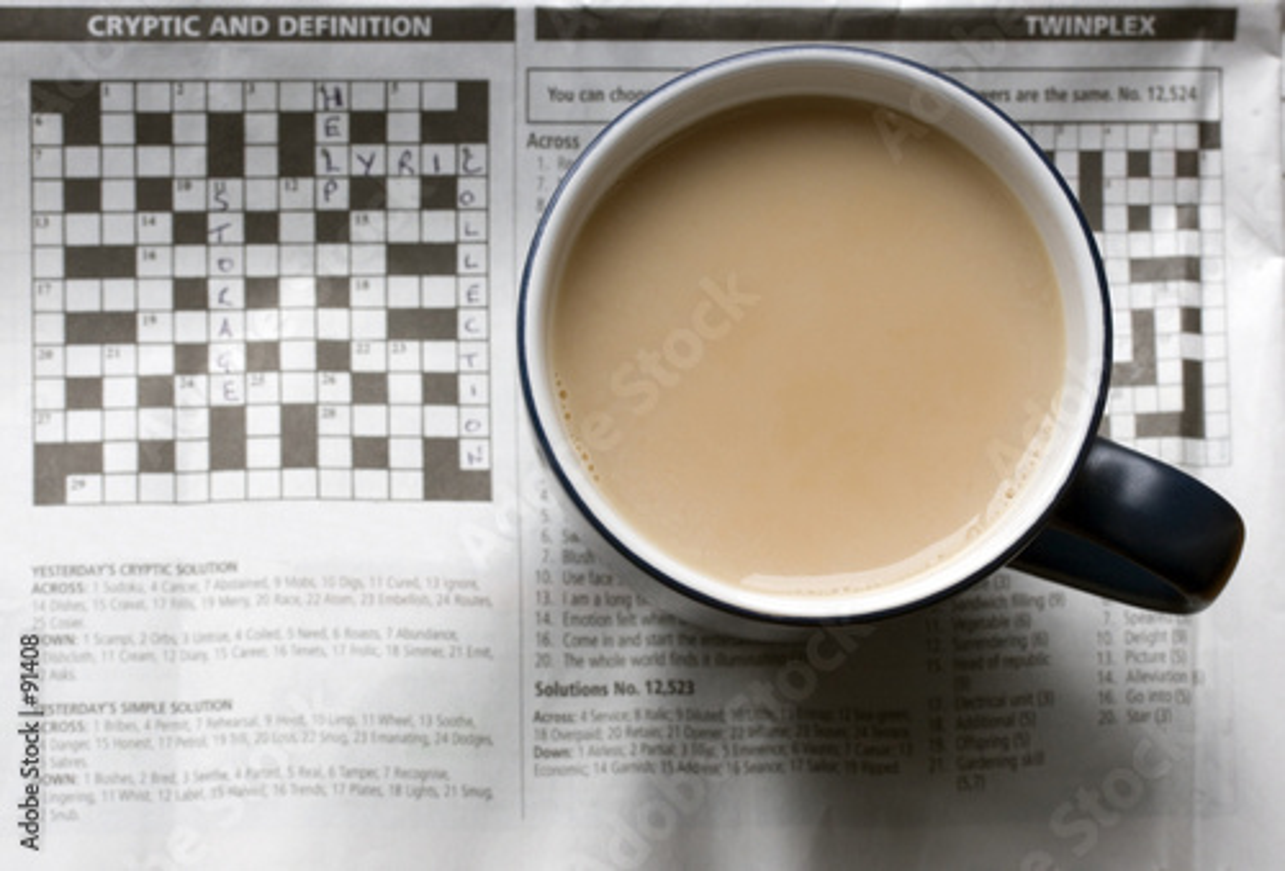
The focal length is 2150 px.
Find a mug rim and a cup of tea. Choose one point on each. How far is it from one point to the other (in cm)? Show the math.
Mug rim: pixel (851, 599), depth ~ 34.4 cm
Cup of tea: pixel (839, 355), depth ~ 35.1 cm
Difference across the image ~ 3.9 cm
Depth difference = 35.1 - 34.4 = 0.7 cm
Straight-line distance = sqrt(difference across the image**2 + depth difference**2) = sqrt(3.9**2 + 0.7**2) = 4.0 cm
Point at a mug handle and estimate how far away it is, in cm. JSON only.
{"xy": [1137, 535], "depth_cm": 34.1}
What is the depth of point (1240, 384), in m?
0.41
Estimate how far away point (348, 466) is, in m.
0.40
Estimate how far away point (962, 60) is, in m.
0.41
